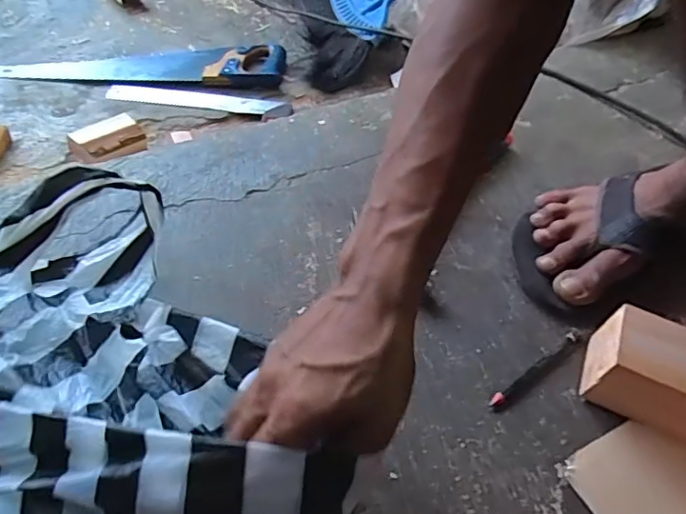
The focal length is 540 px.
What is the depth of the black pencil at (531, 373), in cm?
44.2
